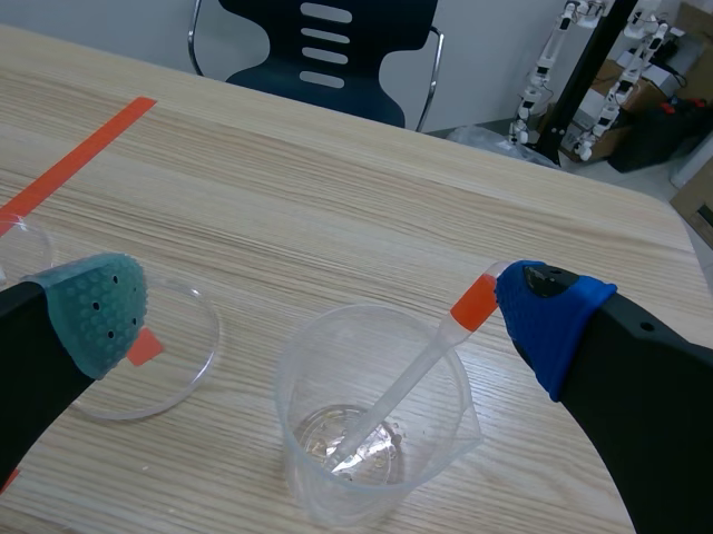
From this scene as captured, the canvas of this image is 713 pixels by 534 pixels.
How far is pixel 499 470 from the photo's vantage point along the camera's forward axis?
0.24m

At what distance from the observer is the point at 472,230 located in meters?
0.37

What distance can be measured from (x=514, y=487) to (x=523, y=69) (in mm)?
1644

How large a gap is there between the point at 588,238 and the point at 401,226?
0.17m

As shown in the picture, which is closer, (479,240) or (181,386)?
(181,386)

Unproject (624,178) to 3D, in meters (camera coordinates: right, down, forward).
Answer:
(1.088, -0.360, 1.799)

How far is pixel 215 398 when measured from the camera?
24.7cm

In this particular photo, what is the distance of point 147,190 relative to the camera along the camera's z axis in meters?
0.34

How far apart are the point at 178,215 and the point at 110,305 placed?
252 millimetres

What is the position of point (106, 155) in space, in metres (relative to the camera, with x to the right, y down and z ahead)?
(-0.215, -0.092, 0.361)

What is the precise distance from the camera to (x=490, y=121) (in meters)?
1.73

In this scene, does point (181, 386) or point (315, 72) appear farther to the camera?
point (315, 72)

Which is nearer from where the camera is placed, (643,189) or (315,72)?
(315,72)

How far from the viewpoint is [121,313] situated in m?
0.10

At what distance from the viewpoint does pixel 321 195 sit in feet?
1.21

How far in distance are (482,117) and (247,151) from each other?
151.1 centimetres

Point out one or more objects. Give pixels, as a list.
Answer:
- clear beaker [379,446]
- pipette [412,384]

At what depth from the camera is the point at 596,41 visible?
1.37 meters
